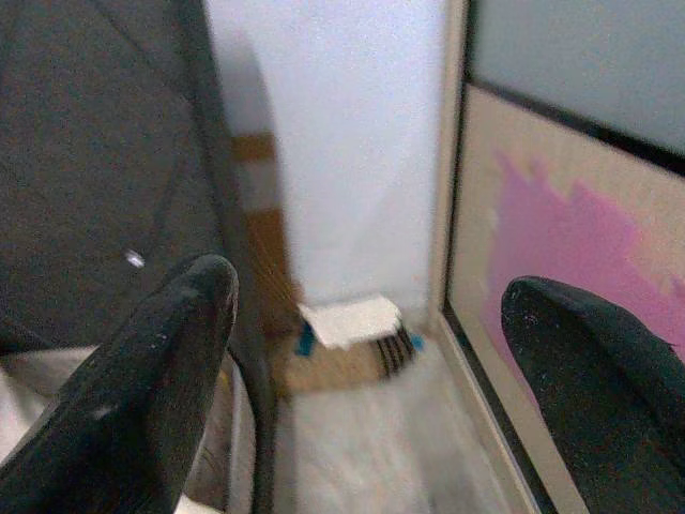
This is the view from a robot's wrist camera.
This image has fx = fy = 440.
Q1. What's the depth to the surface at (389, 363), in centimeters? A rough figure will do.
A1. about 103 centimeters

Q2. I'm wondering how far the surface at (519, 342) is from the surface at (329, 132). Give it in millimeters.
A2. about 856 millimeters

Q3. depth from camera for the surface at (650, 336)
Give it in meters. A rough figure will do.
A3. about 0.07 meters

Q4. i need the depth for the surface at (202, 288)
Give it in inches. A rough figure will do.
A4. about 3 inches

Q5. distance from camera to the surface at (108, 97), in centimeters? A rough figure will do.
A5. about 51 centimeters

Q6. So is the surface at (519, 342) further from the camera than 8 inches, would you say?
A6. no

